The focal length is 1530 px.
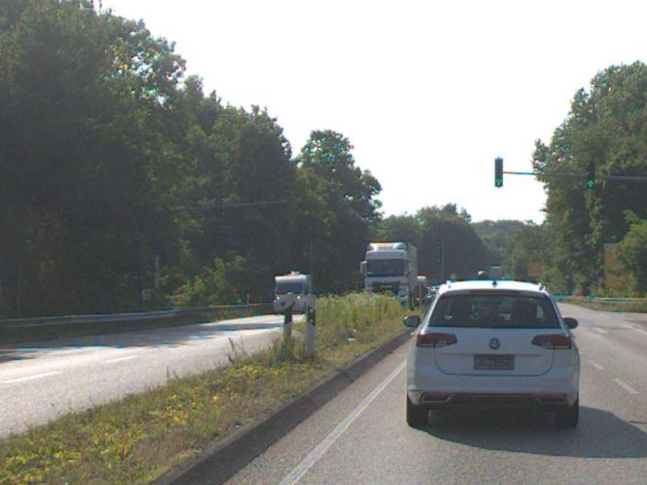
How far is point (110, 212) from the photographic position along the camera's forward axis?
76.4 metres

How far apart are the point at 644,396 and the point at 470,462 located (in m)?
7.90

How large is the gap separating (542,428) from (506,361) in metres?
1.75

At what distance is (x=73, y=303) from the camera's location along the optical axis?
233 feet

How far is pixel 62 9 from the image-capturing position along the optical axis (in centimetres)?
5711

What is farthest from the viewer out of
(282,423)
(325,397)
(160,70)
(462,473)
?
(160,70)

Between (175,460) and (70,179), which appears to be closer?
(175,460)

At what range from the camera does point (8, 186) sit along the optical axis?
55.6 meters

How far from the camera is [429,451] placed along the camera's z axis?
1362 cm

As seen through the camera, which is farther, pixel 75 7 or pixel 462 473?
pixel 75 7

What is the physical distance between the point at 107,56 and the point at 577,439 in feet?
196

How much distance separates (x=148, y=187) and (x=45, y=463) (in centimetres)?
6865

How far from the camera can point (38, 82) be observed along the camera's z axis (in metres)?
57.2

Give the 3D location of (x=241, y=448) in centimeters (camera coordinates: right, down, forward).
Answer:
(-67, 162, 1277)

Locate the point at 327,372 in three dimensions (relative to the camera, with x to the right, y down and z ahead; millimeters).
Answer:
(63, 1792, 22219)

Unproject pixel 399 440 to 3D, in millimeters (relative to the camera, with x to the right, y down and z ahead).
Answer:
(721, 1806, 14652)

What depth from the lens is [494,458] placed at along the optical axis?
1311 centimetres

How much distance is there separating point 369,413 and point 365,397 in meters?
2.33

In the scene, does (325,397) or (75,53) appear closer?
(325,397)

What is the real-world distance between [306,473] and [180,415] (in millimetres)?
2892

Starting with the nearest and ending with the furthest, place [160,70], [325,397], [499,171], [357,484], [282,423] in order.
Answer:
[357,484]
[282,423]
[325,397]
[499,171]
[160,70]

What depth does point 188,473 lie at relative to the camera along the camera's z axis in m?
10.9

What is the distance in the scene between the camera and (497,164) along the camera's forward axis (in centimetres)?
6360
